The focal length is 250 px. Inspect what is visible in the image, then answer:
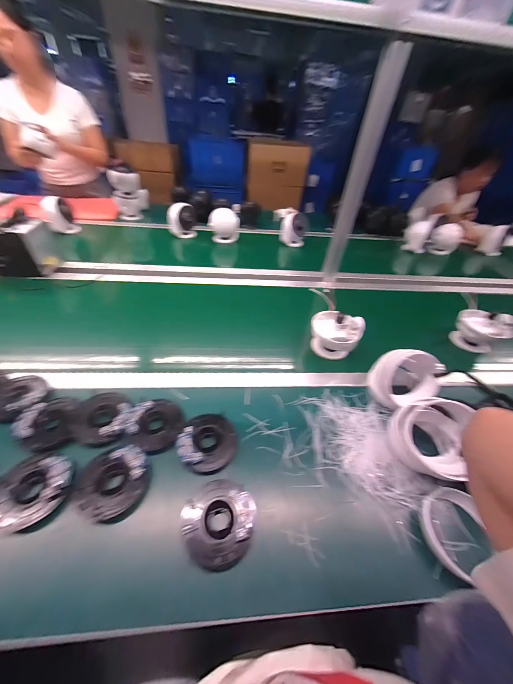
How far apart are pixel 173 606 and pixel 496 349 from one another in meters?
1.934

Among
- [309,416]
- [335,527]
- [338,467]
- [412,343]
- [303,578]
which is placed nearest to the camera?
[303,578]

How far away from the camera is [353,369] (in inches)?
50.35

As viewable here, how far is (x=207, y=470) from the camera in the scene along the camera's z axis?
40.6cm

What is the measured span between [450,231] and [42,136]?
1992mm

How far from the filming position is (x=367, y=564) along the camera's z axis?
13.85 inches

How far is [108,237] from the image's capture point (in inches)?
61.57

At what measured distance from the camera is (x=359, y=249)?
139.2 cm

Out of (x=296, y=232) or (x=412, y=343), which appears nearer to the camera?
(x=412, y=343)

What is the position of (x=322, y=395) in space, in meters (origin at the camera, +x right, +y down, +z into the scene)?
(0.148, 0.119, 0.548)

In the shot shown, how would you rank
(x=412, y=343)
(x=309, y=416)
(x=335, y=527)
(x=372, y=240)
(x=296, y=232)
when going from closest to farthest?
(x=335, y=527), (x=309, y=416), (x=412, y=343), (x=296, y=232), (x=372, y=240)

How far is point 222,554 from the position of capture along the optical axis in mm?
333

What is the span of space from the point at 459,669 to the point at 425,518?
0.500 feet

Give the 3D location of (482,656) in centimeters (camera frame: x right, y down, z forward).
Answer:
(27.6, 38.4, 30.0)

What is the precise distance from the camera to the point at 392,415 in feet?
1.635

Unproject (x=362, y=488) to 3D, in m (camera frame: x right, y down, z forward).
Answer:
(0.182, 0.251, 0.420)

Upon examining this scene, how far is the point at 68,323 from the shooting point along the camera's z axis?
85.7 centimetres

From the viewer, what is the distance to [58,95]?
3.935ft

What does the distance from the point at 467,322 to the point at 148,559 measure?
36.52 inches

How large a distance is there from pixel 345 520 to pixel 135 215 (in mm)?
1548

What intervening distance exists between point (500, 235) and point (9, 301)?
2.082m

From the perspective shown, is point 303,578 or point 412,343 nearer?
point 303,578
